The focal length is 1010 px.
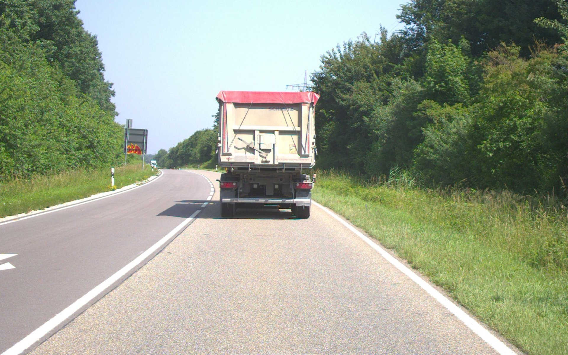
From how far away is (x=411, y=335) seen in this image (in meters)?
9.20

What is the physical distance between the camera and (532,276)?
13.9 metres

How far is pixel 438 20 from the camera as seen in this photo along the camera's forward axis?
6267 cm

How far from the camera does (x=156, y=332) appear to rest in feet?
29.6

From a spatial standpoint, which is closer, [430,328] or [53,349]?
[53,349]

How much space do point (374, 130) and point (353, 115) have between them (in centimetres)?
516

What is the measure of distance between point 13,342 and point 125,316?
1688 mm

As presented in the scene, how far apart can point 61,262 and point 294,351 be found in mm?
7414

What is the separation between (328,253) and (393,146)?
34.5 meters

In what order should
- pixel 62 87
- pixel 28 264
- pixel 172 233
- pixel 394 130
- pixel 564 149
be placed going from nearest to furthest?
1. pixel 28 264
2. pixel 172 233
3. pixel 564 149
4. pixel 394 130
5. pixel 62 87

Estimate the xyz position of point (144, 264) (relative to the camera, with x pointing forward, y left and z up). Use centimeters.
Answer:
(1502, 204, -133)

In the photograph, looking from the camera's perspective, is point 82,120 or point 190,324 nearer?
point 190,324

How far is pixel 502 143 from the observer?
2867 cm

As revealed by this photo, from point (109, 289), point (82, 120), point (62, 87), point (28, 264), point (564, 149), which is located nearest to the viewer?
point (109, 289)

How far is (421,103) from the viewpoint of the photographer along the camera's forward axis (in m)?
47.7

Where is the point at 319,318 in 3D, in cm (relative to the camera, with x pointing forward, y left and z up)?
(994, -36, -141)

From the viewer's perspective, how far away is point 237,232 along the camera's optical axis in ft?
71.4

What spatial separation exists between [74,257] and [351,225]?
10.5 metres

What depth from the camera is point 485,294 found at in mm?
11243

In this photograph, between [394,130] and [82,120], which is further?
[82,120]

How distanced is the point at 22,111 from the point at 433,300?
34.0 meters

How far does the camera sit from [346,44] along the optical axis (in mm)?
67299

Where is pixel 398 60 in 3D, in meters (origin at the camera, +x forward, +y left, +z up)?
(66.62, -7.68, 7.40)
